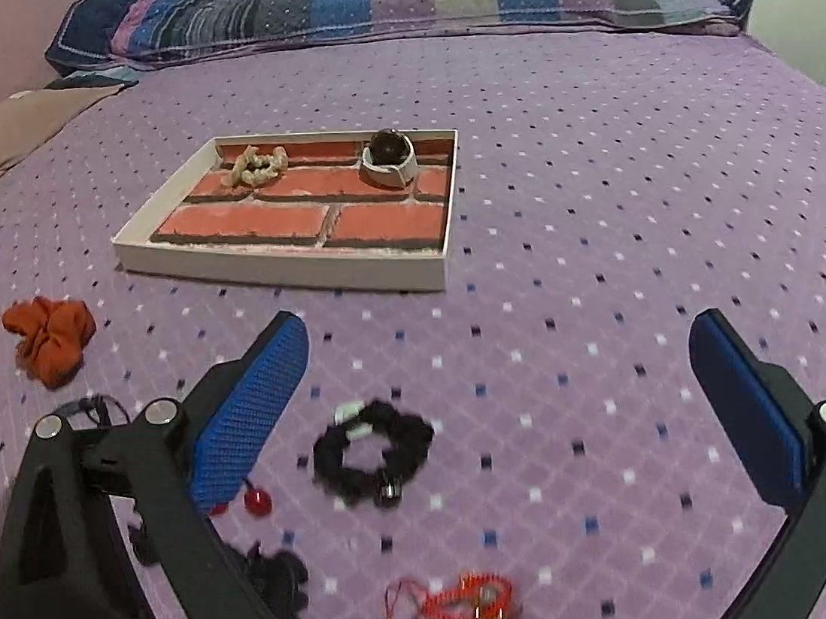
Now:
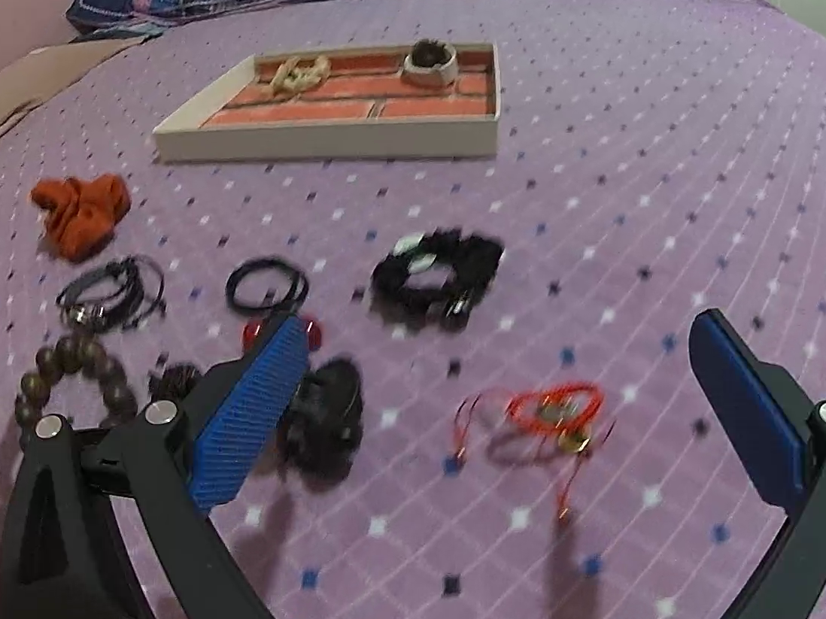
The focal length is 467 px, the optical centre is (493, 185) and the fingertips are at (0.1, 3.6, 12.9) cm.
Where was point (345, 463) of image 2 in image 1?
out of view
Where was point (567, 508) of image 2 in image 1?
out of view
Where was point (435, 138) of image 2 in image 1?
[382, 271]
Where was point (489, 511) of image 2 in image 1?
out of view
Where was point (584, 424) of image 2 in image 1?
[497, 608]
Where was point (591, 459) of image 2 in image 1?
out of view
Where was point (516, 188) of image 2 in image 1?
[460, 336]
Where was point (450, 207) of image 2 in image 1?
[393, 361]
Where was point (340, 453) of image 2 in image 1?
out of view
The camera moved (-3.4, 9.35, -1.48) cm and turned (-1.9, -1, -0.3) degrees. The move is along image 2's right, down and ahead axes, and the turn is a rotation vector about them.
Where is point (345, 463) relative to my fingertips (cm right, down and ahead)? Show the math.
In image 1: out of view, so can't triangulate
Depth ≈ 15.2 cm
Right of the camera ≈ -5.8 cm
Down from the camera ≈ 10.9 cm
From the fingertips = (right, down, depth) − fingertips = (-5.8, 10.9, 15.2) − (0.1, 3.6, 12.9) = (-5.9, 7.3, 2.3) cm
Would closing now pinch that exact spot? no
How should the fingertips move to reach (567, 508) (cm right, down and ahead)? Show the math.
In image 1: out of view, so can't triangulate
Depth ≈ 14.6 cm
Right of the camera ≈ 2.9 cm
Down from the camera ≈ 12.4 cm
From the fingertips = (right, down, depth) − fingertips = (2.9, 12.4, 14.6) − (0.1, 3.6, 12.9) = (2.8, 8.8, 1.7) cm
Would closing now pinch that exact spot? no
